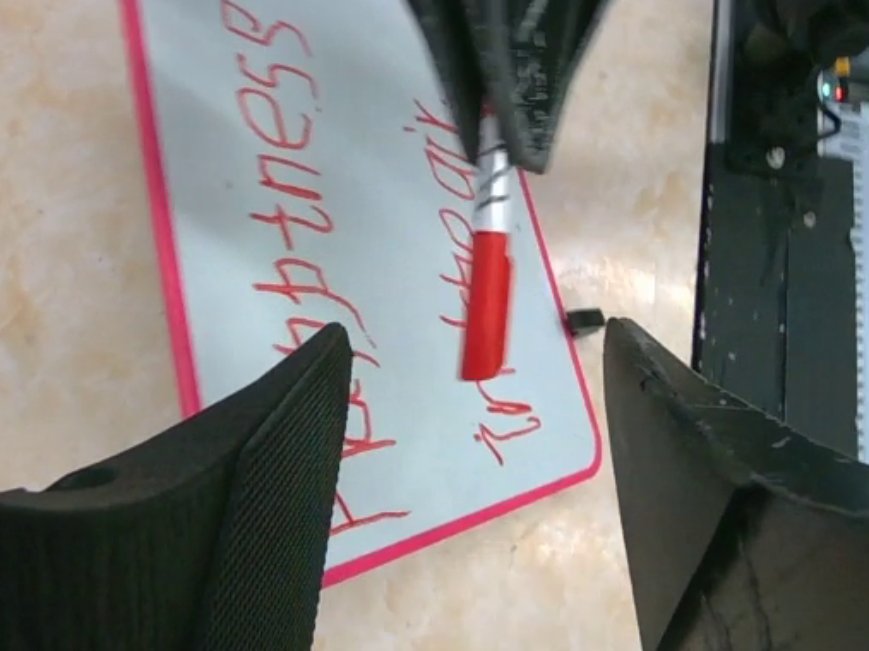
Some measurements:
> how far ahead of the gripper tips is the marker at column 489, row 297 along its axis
4.1 centimeters more.
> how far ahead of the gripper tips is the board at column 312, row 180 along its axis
16.8 centimeters more.
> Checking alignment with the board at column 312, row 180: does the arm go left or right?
Left!
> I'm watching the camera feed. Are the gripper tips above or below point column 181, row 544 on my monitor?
In the picture, the gripper tips are above point column 181, row 544.
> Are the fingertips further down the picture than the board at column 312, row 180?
Yes.
